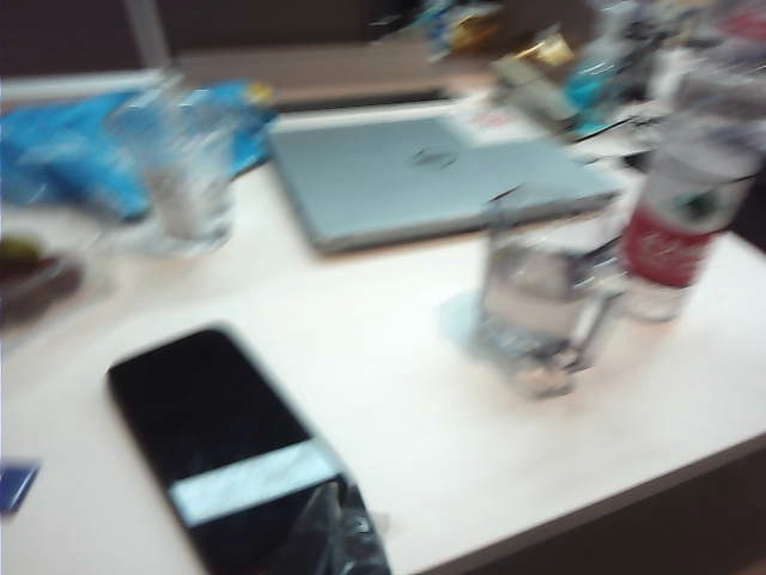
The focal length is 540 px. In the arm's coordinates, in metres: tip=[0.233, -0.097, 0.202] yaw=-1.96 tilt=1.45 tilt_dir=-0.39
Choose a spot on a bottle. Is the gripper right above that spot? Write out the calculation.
Bottle: at (709, 158)
Spot straight below the gripper: below the image
Error right in the image ≈ 0.206 m
Error up in the image ≈ 0.275 m
Image right, in the arm's axes = (cos(yaw), sin(yaw)) = (cos(-1.96), sin(-1.96)) = (-0.379, -0.925)
Image up, in the arm's axes = (-sin(yaw), cos(yaw)) = (0.925, -0.379)
Move = error right × image right + error up × image up = 0.206 × (-0.379, -0.925) + 0.275 × (0.925, -0.379) = (0.176, -0.295) m
Goal = tip + move = (0.233, -0.097) + (0.176, -0.295) = (0.409, -0.392) m
Length of the move = √(0.176² + (-0.295)²) = 0.344 m
Lined up (within 0.02 m)? 0.344 ≥ 0.02, so no
